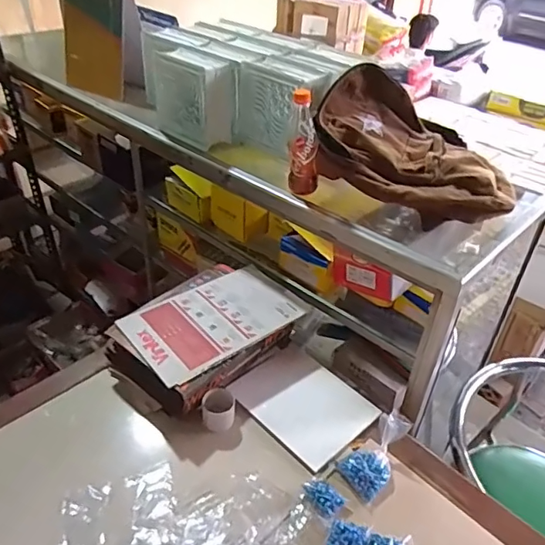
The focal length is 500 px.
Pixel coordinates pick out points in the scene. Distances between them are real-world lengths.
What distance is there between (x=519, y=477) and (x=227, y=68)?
1.189m

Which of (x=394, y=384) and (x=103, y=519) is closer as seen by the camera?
(x=103, y=519)

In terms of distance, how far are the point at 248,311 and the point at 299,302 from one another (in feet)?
0.352

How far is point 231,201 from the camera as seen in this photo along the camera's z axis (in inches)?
50.91

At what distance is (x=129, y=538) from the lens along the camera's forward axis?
0.783 metres

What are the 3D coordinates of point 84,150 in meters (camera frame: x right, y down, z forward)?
(-0.616, -0.398, 1.652)

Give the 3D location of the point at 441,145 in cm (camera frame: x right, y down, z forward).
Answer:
(35.1, -26.3, 104.3)

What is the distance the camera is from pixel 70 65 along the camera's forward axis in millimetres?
1490

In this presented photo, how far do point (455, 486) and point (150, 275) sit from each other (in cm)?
122.1

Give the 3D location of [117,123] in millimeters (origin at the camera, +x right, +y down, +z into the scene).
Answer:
(-425, -408, 1386)

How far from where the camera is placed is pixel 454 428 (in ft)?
3.398

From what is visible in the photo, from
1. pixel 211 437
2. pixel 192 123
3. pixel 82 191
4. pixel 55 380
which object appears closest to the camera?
pixel 211 437

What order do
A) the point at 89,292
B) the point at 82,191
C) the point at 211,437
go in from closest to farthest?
1. the point at 211,437
2. the point at 89,292
3. the point at 82,191

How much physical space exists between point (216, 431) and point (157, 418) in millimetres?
130

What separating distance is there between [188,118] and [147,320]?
0.480 m

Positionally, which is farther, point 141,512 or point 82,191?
point 82,191

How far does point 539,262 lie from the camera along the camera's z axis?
1.784 meters

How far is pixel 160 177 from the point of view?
58.58 inches

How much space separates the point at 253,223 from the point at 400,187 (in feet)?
1.494

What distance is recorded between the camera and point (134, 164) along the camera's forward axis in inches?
58.97

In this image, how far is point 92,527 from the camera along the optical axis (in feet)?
2.592

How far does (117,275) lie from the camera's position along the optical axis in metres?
1.816

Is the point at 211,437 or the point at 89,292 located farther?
the point at 89,292
